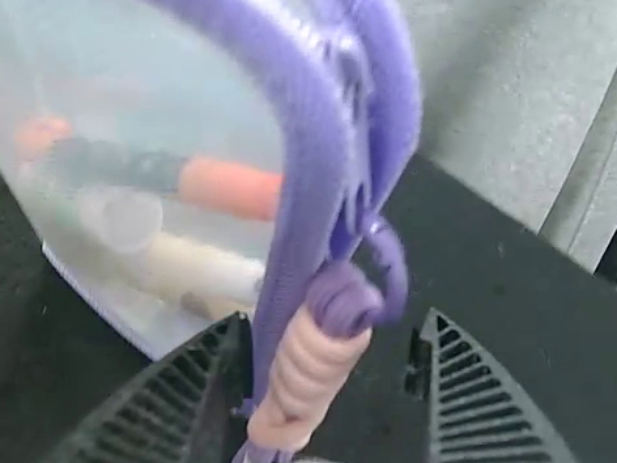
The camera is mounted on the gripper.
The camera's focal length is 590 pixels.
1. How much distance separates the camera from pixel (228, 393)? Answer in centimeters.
Depth: 11.5 centimeters.
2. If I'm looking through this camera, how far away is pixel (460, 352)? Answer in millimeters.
It's roughly 110 millimeters from the lens.
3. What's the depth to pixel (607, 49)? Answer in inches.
19.4 inches.
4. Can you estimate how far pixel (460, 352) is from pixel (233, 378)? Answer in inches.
About 1.7 inches.
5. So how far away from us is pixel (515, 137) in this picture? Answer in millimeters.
It's roughly 552 millimeters from the lens.
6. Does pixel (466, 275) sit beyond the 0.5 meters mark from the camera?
no
